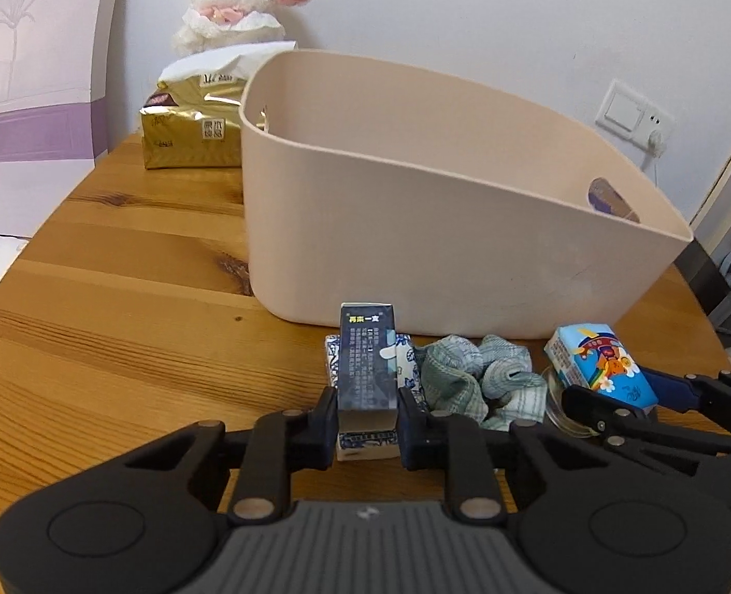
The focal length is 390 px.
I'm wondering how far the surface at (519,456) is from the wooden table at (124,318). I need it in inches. 8.9 in
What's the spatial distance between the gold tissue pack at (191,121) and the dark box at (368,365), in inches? 10.9 in
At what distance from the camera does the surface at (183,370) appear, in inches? 7.7 in
